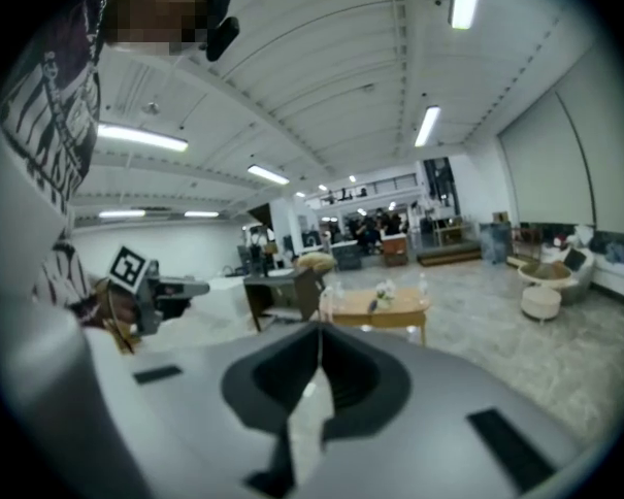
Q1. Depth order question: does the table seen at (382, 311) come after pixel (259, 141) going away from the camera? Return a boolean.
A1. false

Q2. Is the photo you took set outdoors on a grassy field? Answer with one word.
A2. No

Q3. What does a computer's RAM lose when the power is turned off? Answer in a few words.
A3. Its stored data

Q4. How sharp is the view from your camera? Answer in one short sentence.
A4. The image is somewhat soft and blurry, especially in the background.

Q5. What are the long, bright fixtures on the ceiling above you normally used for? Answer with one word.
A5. Lighting

